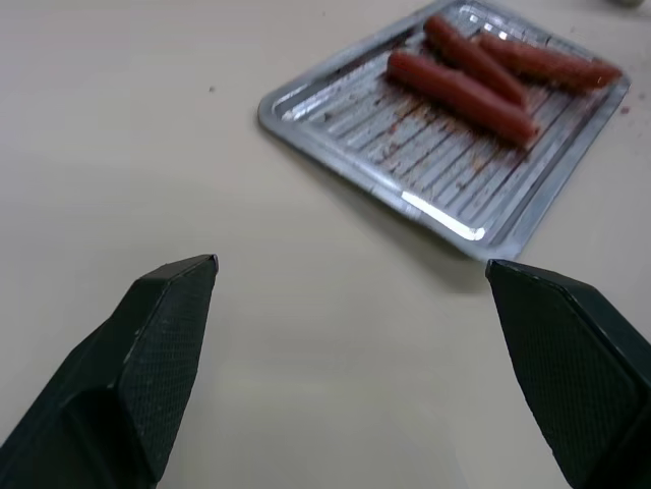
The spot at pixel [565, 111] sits 23.1 centimeters from the camera.
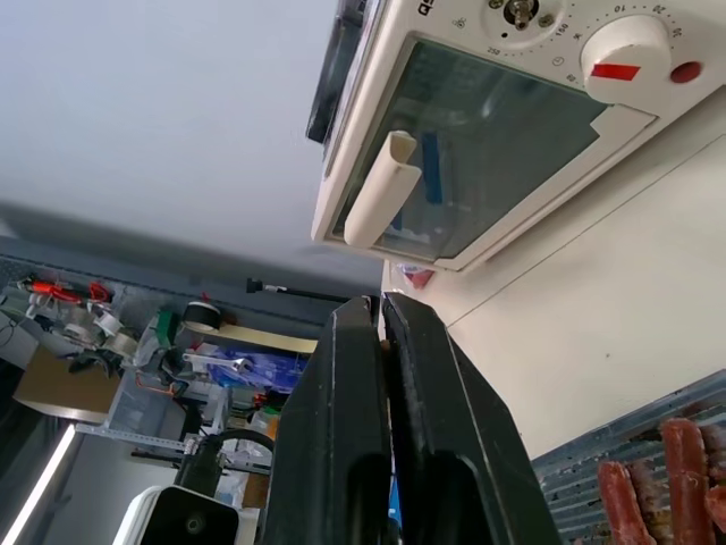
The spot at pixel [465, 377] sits 6.8 centimeters from the camera.
